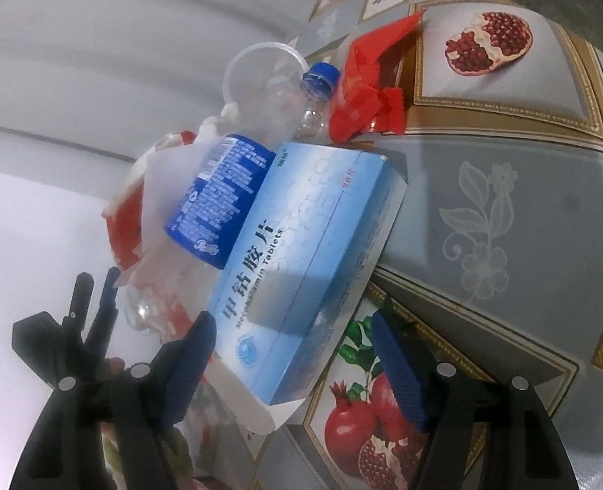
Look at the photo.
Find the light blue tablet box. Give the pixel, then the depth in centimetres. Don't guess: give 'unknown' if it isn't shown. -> 310,244, 13.1 cm
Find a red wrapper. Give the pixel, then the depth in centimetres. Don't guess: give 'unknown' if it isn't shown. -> 368,88, 14.2 cm
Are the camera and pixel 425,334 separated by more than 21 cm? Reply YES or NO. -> NO
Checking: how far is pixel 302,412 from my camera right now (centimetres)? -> Roughly 16.6 cm
